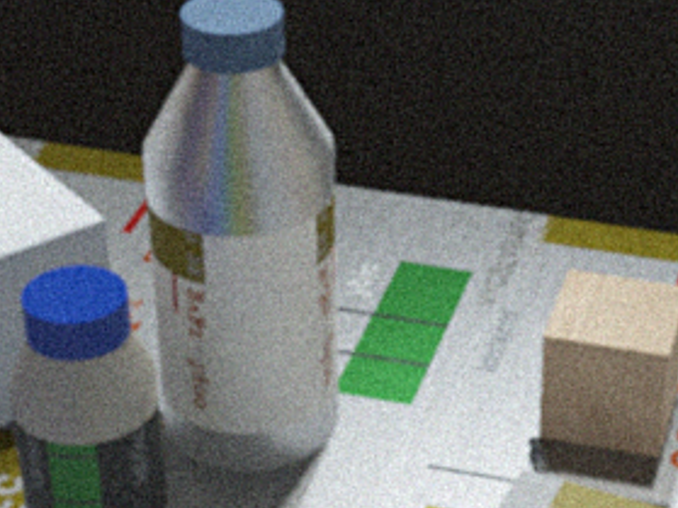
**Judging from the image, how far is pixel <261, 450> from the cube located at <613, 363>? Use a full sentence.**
Measured point to point, pixel <261, 450> and the cube located at <613, 363> are 11.7 cm apart.

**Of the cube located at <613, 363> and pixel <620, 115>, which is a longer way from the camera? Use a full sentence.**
When the cube located at <613, 363> and pixel <620, 115> are compared by camera distance, the farther is pixel <620, 115>.

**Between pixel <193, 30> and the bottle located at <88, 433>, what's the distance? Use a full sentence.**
A string stretched from pixel <193, 30> to the bottle located at <88, 433> would measure 12.1 cm.

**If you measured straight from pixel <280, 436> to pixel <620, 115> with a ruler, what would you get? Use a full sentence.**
Pixel <280, 436> and pixel <620, 115> are 42.7 cm apart.

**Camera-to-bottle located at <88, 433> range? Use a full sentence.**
The bottle located at <88, 433> sits 58.3 cm from the camera.

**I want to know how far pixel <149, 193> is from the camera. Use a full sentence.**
The depth of pixel <149, 193> is 62.7 cm.

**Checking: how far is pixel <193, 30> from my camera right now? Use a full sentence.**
The range from the camera to pixel <193, 30> is 59.8 cm.

